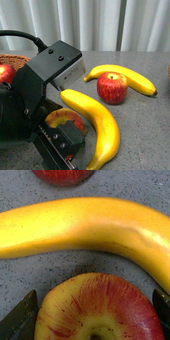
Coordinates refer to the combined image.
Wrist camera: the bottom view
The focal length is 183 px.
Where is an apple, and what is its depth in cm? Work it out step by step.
Position in the image: (100, 320)
Edges: (37, 316), (158, 316)
Span in pixels = 158 - 37 = 121 px
True span: about 5.4 cm
Depth = focal length * true span / span in pixels = 183 * 5.4 / 121 = 8.2 cm
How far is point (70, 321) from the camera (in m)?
0.078
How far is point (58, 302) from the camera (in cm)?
8.1
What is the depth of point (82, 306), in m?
0.079
